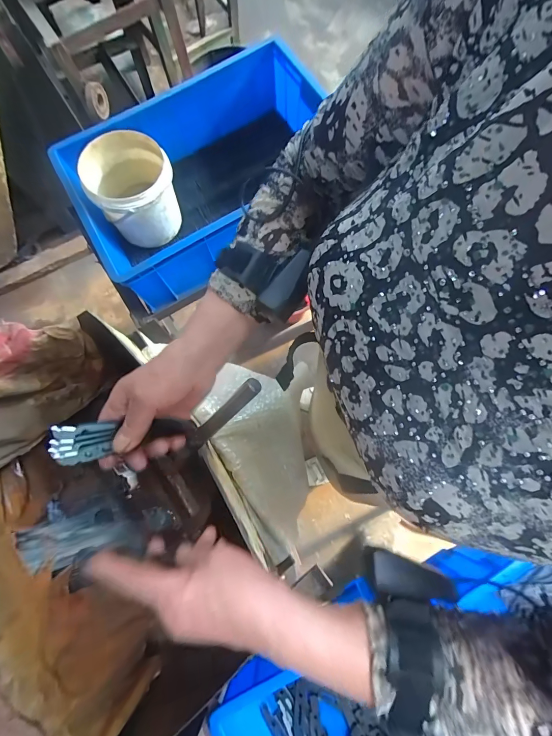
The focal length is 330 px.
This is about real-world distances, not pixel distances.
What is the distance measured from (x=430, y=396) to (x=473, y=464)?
4.0 cm

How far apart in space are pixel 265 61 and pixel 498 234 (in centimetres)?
83.6

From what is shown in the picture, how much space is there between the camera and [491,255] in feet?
0.515

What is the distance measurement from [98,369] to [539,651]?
1.986ft

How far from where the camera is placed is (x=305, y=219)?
318 mm

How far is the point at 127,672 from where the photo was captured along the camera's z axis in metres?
0.423

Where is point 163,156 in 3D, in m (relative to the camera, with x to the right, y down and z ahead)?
(-0.214, -0.404, 0.638)

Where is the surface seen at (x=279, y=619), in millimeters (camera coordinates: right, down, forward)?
(3, 180, 239)

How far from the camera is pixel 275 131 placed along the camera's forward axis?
0.883 m

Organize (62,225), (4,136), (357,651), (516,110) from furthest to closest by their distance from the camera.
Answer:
(62,225), (4,136), (357,651), (516,110)

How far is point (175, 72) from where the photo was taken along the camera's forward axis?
5.159ft

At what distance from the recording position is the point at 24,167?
1195 millimetres

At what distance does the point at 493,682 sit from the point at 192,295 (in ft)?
2.261

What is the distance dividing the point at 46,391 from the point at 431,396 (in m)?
0.558

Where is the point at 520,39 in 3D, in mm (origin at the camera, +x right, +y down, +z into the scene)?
(104, -139, 142)

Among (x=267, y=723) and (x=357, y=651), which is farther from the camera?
(x=267, y=723)

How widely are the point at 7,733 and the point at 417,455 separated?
406 mm

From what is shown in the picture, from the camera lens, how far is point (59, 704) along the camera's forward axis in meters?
0.324

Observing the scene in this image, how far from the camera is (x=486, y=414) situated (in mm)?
168

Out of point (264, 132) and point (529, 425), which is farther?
point (264, 132)

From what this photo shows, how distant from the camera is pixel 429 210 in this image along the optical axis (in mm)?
180

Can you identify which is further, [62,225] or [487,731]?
[62,225]

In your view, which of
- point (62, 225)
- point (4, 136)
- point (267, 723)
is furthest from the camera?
point (62, 225)
